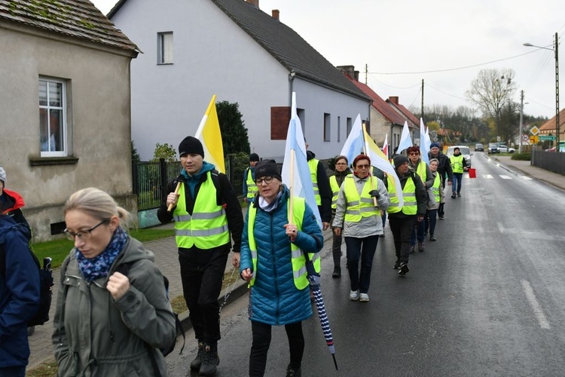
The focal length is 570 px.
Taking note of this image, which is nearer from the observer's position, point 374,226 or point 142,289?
point 142,289

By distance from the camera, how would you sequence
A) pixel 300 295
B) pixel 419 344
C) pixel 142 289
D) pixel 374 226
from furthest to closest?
pixel 374 226 > pixel 419 344 > pixel 300 295 > pixel 142 289

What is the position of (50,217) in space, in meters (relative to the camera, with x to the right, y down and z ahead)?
(-4.30, 0.54, 10.49)

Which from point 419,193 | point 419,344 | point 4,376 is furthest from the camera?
point 419,193

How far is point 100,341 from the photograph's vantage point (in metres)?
2.47

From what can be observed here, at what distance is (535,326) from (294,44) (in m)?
26.7

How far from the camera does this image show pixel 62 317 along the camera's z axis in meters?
2.62

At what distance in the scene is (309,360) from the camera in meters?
5.19

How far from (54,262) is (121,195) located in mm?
3908

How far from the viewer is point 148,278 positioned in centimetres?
248

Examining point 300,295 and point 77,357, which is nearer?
point 77,357

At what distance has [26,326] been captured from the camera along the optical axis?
9.82 ft

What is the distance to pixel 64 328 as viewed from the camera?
263 cm

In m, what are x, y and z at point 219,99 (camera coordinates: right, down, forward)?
(-2.63, -3.71, 23.66)

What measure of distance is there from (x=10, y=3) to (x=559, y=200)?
18.6m

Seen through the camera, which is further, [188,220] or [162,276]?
[188,220]

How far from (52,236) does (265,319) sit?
7.54 meters

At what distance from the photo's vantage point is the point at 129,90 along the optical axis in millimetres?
12859

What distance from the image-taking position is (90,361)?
2.47 metres

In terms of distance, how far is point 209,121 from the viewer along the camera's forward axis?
19.4 ft

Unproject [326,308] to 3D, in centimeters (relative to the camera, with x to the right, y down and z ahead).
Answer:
(54, 145, 688)

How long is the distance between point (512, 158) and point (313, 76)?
146ft

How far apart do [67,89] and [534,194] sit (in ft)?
60.2
